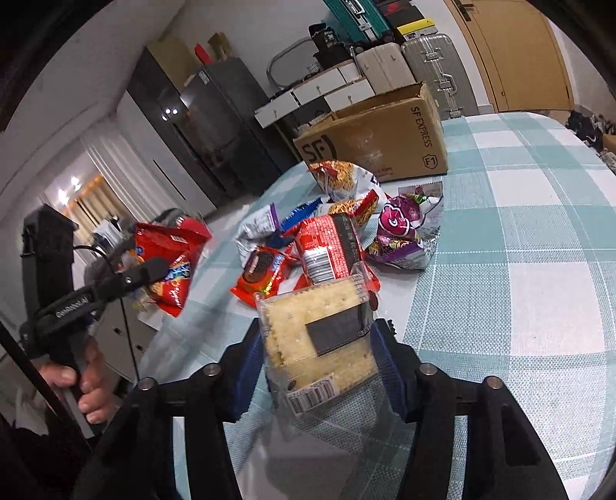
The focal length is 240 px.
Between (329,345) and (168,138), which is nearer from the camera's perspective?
(329,345)

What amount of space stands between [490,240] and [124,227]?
5.825 meters

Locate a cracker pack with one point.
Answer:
[316, 335]

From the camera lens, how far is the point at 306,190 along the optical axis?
20.18 inches

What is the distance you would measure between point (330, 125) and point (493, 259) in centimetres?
29.3

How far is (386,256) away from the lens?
8.26 inches

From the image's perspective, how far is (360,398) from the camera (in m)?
0.162

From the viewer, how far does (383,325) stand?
0.109 m

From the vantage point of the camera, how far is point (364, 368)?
0.133 metres

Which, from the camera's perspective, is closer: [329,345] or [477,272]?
[329,345]

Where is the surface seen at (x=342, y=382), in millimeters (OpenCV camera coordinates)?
(15, 69, 128)

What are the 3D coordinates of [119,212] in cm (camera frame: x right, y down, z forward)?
(-419.2, -113.0, 360.8)

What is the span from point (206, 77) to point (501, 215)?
277.2cm

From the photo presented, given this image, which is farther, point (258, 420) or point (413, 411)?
point (258, 420)

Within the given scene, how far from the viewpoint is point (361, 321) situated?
13.8 centimetres

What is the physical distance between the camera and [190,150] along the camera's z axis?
8.673 ft

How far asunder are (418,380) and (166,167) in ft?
13.570

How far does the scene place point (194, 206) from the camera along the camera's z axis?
137.89 inches
